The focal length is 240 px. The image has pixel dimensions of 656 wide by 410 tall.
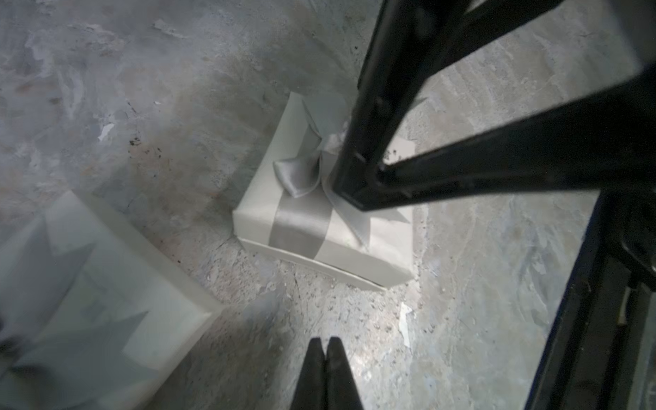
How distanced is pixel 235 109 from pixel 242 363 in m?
0.140

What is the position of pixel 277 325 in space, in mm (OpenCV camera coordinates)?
(-27, 60, 125)

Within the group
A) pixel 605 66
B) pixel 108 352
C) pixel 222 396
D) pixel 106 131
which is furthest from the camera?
pixel 605 66

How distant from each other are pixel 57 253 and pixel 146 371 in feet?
0.169

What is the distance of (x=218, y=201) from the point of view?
0.137m

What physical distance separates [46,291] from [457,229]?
205 millimetres

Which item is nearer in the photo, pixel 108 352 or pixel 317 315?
pixel 108 352

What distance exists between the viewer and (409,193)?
0.242ft

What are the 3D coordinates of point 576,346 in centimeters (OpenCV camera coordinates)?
(16.6, 8.8, 15.9)

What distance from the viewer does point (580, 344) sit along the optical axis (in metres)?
0.159

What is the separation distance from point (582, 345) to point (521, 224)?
3.18 inches

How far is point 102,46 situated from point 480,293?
0.926ft

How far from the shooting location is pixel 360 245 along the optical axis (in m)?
0.095

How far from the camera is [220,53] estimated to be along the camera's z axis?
16.5 cm

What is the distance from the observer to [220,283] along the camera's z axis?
0.125 m

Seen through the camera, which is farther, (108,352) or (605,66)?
(605,66)

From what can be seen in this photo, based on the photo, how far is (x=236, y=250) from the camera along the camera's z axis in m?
0.131

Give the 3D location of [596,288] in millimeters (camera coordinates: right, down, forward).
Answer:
(195, 57, 174)

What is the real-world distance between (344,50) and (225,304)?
0.612ft

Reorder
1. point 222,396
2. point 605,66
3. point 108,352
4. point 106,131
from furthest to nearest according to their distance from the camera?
1. point 605,66
2. point 106,131
3. point 222,396
4. point 108,352

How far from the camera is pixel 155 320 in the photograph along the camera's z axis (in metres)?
0.083

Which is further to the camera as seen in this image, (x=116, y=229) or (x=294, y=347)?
(x=294, y=347)

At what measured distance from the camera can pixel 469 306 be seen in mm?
150
